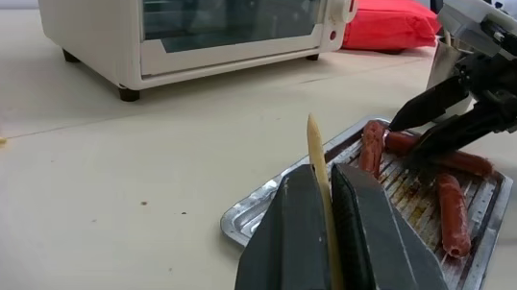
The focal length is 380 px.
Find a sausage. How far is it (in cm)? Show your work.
Pixel: (454, 214)
Edges: (441, 216), (466, 214)
Span in pixels = √((466 − 441)² + (216 − 214)²) = 25 px
Physical span ≈ 1.7 cm
Distance from the camera = focal length × physical span ÷ span in pixels = 380 × 1.7 ÷ 25 = 25.8 cm
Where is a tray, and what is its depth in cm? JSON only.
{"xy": [410, 191], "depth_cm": 29.0}
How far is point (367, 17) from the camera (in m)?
0.613
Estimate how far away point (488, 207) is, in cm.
28.5
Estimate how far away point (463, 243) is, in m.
0.230
